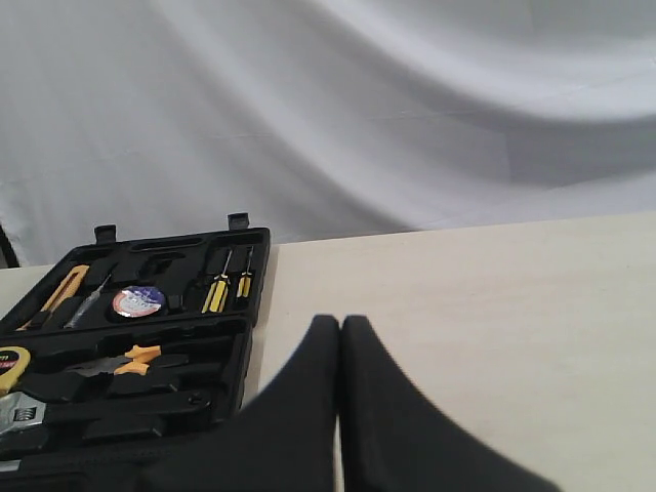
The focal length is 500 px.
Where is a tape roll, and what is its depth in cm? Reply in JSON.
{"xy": [138, 301], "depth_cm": 53.9}
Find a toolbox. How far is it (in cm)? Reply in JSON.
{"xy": [247, 350], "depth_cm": 45.9}
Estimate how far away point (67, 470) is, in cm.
35.3
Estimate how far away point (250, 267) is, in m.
0.61
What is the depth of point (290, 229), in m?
1.16
